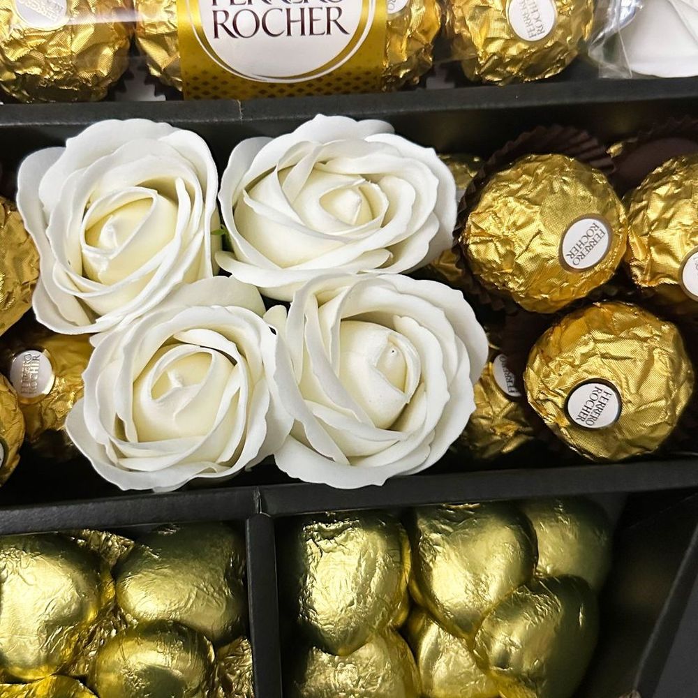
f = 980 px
Query: How wide does the white paper label @ (594, 405) measure? (in centimetres) Leave out the unit.
Result: 1.1
Query: For my lab report, what is the width of the gold foil wrapped heart chocolate @ (345, 577)? (in centimetres) Leave out the unit.
Result: 2.9
Query: The ferrero rocher chocolate @ (546, 232) — how wide is it in reality? (in centimetres) Leave out the unit.
Result: 3.2
